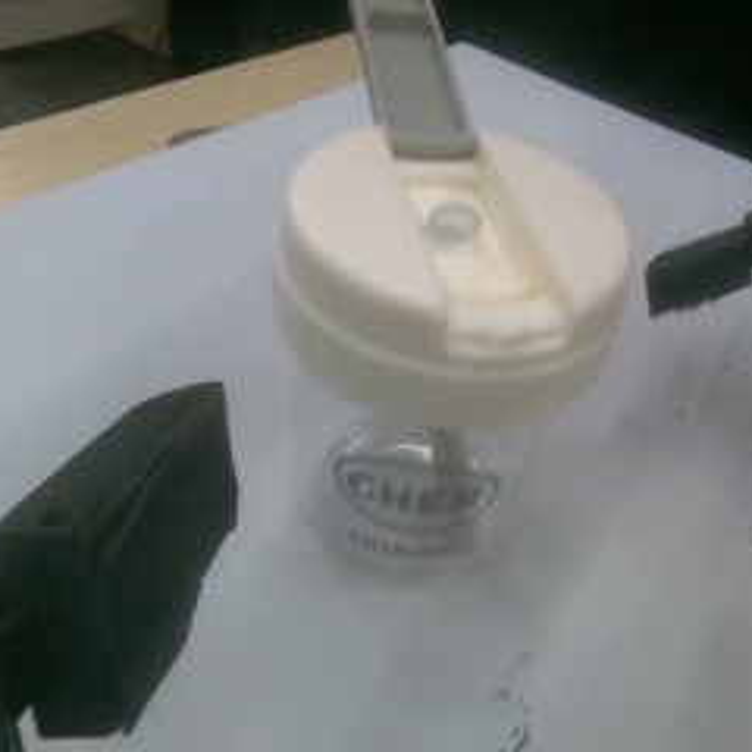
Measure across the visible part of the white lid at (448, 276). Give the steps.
Actual size ≈ 7.2 cm
Opposite edges: (281, 243), (619, 311)
Size in pixels = sqrt((619 - 281)^2 + (311 - 243)^2) = 345 px
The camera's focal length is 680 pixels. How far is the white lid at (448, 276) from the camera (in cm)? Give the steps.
Depth = focal length * actual size / size in pixels = 680 * 7.2 / 345 = 14.2 cm
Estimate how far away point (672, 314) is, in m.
0.334
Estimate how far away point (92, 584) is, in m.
0.062
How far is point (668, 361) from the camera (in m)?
0.309
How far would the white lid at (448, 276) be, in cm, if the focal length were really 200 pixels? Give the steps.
Depth = focal length * actual size / size in pixels = 200 * 7.2 / 345 = 4.2 cm
